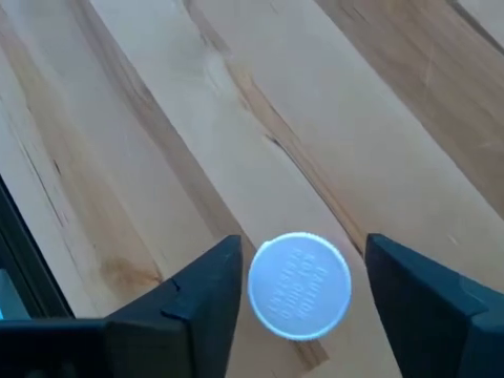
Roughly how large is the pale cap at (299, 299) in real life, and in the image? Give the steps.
Real span ≈ 2.7 cm
Edge pixels: (299, 232), (299, 340)
Span in pixels = 340 − 232 = 108 px
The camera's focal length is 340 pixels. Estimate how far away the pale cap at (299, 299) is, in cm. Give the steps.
Depth = focal length × real span ÷ span in pixels = 340 × 2.7 ÷ 108 = 8.5 cm
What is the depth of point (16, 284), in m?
0.175
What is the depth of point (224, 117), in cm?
16.1
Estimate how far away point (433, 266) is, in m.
0.082
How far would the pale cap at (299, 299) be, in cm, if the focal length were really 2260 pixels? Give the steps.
Depth = focal length × real span ÷ span in pixels = 2260 × 2.7 ÷ 108 = 56.5 cm
